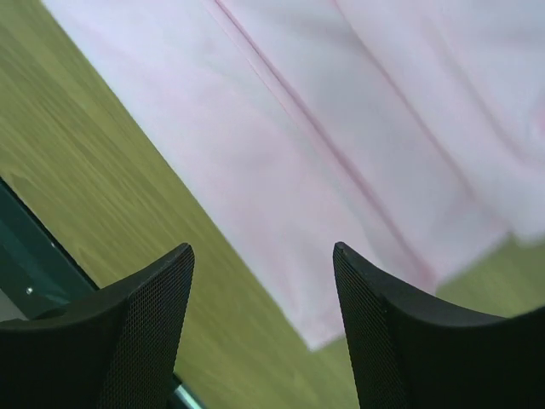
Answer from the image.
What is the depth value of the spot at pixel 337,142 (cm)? 23.5 centimeters
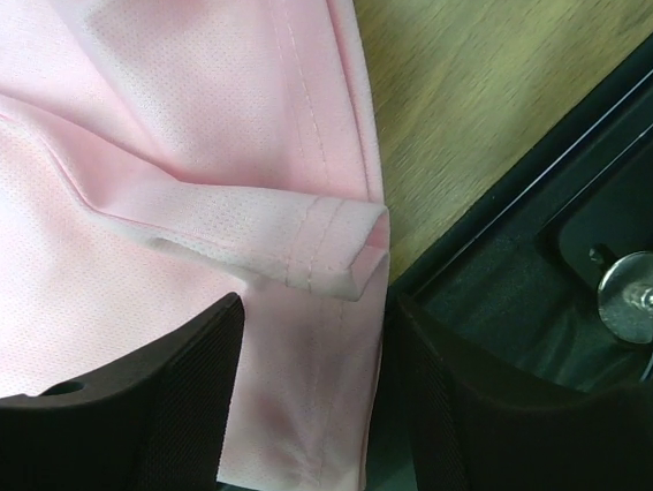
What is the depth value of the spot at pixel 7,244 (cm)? 15.5 centimeters
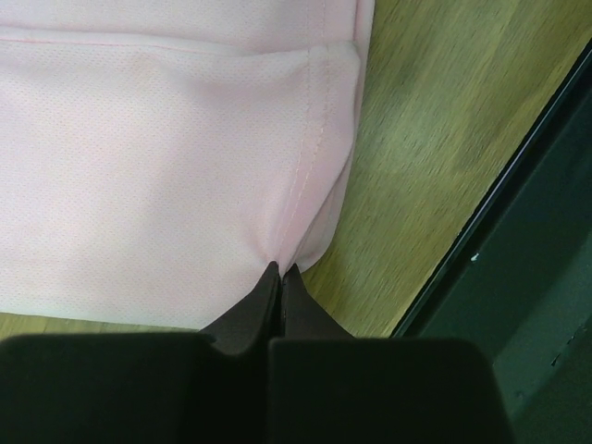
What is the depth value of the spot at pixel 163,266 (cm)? 15.7 centimeters
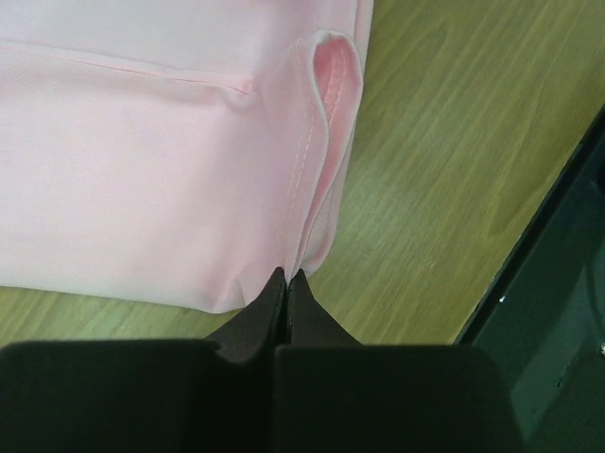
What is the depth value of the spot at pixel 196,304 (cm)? 18.6 centimeters
